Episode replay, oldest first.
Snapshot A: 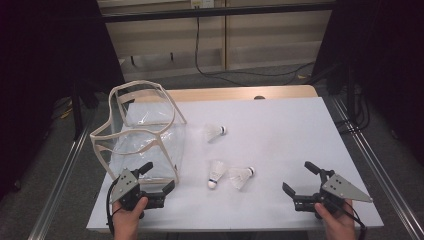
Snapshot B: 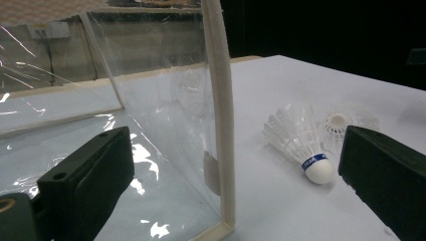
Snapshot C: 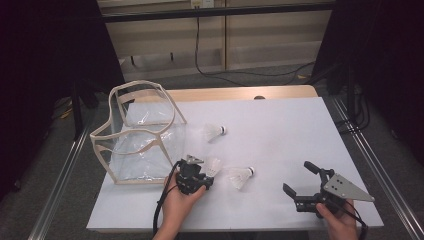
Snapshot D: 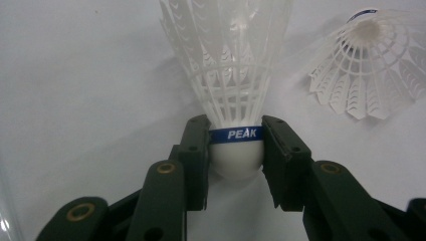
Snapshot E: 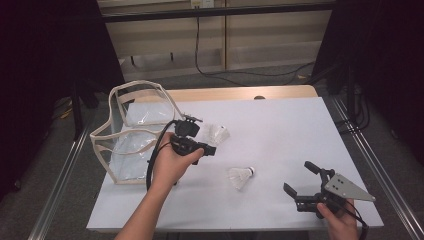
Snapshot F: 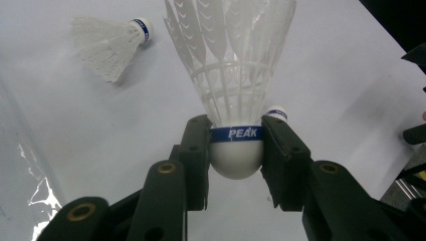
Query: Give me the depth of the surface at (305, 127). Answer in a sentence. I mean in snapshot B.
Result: It's 0.226m away.
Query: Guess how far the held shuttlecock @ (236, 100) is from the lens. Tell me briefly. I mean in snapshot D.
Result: Depth: 0.080m.
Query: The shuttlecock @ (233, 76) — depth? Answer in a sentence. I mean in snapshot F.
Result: I'd say 0.075m.
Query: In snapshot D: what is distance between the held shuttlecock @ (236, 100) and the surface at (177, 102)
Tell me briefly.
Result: Somewhere around 0.052m.
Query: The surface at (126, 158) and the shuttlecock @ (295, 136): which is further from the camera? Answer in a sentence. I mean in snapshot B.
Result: That would be the shuttlecock @ (295, 136).
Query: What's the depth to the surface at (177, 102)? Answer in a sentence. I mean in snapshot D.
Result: Its depth is about 0.123m.
